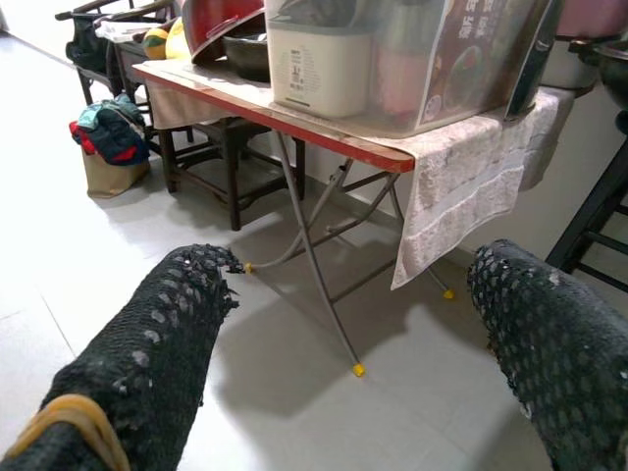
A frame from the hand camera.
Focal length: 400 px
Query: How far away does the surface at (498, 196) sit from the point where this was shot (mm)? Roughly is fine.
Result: Looks like 780 mm.
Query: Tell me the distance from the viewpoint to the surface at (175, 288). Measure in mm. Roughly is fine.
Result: It's about 76 mm away.
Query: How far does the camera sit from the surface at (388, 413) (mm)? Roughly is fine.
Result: Approximately 993 mm.
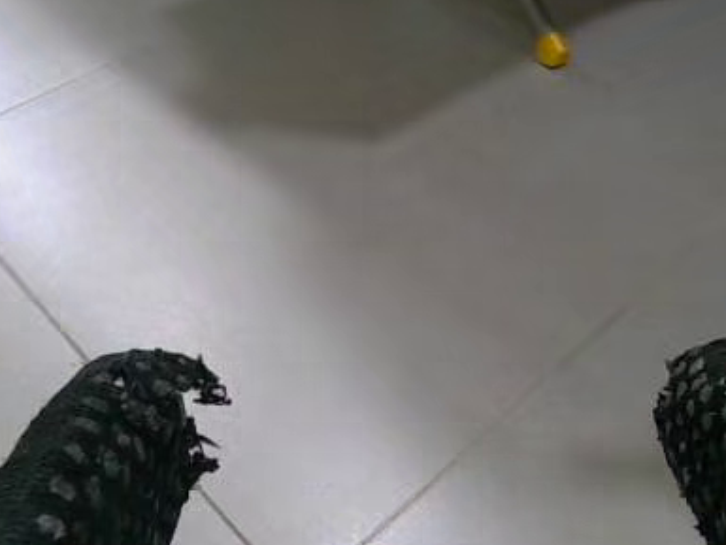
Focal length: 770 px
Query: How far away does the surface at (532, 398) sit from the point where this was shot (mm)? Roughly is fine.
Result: Looks like 578 mm.
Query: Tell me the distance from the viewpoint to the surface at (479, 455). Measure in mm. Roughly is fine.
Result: It's about 554 mm away.
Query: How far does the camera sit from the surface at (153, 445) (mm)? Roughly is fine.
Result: Approximately 83 mm.
